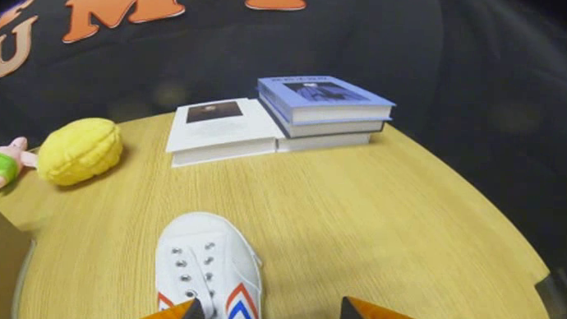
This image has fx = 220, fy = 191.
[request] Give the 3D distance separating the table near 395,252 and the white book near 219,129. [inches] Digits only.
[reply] 11.0
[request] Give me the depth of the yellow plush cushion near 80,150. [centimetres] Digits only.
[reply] 21.8
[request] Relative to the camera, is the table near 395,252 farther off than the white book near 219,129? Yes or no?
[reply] no
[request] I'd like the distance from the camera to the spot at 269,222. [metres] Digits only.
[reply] 0.210
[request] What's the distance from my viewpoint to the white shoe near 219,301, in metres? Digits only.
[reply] 0.114
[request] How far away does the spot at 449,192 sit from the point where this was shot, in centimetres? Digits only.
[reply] 25.8
